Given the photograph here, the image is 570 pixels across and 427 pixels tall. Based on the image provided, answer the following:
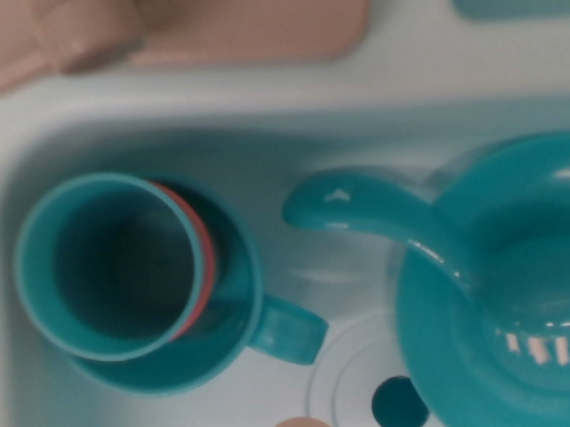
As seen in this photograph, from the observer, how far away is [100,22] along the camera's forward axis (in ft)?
0.470

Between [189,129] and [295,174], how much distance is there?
4.9 centimetres

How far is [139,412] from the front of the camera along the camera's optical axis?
253 millimetres

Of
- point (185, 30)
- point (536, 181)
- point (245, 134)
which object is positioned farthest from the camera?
point (536, 181)

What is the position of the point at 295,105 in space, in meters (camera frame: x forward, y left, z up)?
(0.192, -0.003, 0.025)

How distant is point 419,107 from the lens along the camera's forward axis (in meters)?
0.194

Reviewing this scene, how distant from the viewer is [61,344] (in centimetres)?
18.3

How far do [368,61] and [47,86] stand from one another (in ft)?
0.241

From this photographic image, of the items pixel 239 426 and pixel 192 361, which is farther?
pixel 239 426

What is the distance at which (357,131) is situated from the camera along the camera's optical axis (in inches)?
8.75

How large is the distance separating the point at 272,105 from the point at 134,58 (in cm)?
3.4

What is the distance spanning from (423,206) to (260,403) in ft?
0.261

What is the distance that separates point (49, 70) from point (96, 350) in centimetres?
6.7

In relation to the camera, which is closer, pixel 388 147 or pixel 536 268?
pixel 536 268

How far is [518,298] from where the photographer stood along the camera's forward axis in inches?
8.64

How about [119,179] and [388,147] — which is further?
[388,147]

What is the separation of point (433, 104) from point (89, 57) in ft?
0.272

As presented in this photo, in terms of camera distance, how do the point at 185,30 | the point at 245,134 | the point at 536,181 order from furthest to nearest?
the point at 536,181 > the point at 245,134 > the point at 185,30

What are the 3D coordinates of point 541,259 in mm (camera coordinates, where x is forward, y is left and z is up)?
(224, -70, -13)

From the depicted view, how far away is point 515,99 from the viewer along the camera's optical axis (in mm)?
191

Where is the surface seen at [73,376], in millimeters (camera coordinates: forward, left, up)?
(230, 59, -46)

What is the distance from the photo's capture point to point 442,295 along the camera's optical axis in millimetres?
236

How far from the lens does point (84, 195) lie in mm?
193
